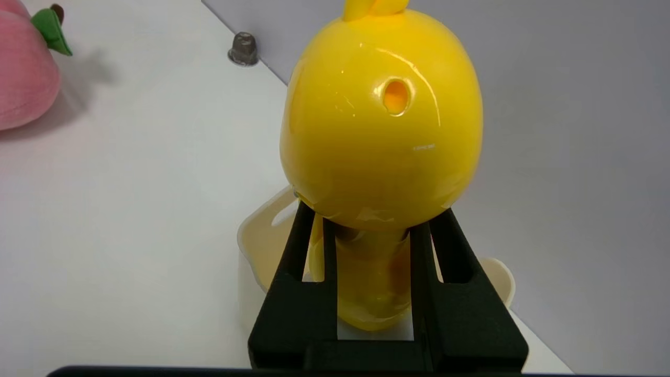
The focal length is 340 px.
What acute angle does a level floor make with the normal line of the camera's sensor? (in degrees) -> 50 deg
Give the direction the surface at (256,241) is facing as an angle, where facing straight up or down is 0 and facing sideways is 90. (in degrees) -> 32 deg
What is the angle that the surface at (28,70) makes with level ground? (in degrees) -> 63 deg
